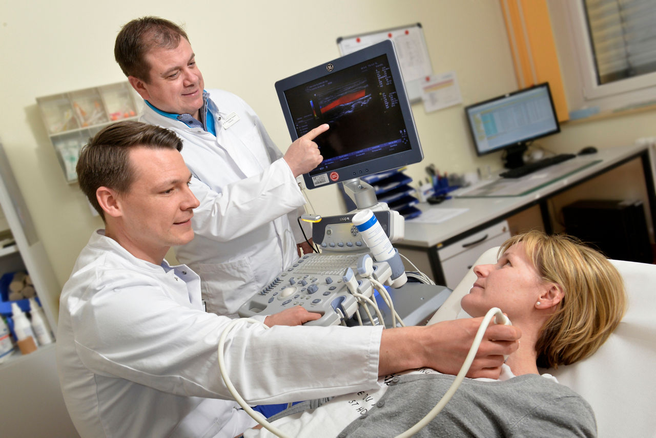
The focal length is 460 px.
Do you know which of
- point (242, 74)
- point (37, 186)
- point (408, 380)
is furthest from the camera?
point (242, 74)

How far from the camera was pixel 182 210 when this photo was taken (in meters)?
1.14

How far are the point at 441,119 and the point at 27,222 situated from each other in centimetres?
231

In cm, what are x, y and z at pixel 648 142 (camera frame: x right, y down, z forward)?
(188, -45, 271)

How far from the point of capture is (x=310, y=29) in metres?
2.48

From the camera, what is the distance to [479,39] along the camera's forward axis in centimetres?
309

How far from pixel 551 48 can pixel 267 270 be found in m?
2.63

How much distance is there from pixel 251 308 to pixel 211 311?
18.3 inches

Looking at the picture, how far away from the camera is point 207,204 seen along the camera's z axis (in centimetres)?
143

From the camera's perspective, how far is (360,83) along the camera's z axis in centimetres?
136

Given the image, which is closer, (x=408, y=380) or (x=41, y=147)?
(x=408, y=380)

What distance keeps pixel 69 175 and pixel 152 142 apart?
3.44 ft

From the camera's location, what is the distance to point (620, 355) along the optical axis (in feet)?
3.33

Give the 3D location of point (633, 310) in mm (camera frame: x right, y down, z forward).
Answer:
(697, 210, 1054)

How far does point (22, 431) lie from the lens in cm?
174

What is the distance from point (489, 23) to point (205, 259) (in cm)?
260

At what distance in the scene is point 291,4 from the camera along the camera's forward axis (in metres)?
2.42

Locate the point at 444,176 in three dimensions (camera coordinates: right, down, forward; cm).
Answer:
(73, -26, 288)

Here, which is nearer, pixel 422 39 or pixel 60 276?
pixel 60 276

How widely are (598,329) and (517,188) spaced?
60.6 inches

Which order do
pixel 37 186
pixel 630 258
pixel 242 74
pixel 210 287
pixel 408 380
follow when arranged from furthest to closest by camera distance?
pixel 630 258 → pixel 242 74 → pixel 37 186 → pixel 210 287 → pixel 408 380

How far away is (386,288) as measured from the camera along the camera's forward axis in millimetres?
1296

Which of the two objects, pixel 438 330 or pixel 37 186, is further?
pixel 37 186
